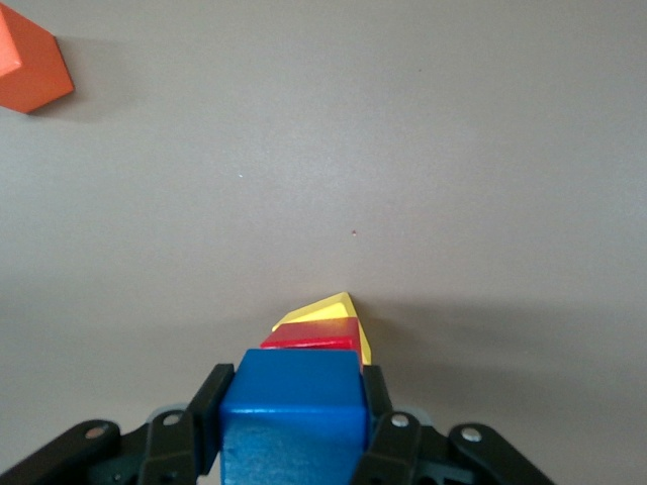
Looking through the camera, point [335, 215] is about 29.0 cm away.
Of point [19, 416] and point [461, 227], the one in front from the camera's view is point [461, 227].
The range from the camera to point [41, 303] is 32.2 cm.
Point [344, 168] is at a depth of 28.9 cm.
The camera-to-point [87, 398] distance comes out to 32.0 cm.
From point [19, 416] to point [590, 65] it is 52.1 cm.
